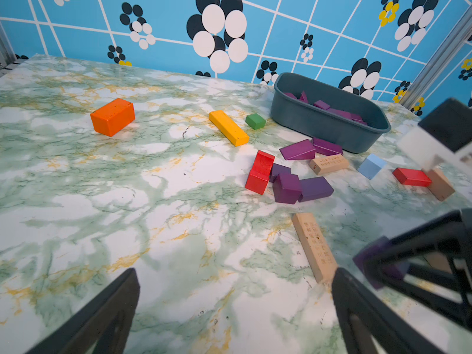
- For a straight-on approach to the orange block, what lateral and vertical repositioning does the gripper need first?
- Adjust 17.8 cm left and 1.5 cm up.
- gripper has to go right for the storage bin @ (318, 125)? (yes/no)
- Yes.
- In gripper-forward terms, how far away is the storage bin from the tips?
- Close to 33.1 cm.
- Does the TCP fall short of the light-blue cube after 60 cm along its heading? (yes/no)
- No.
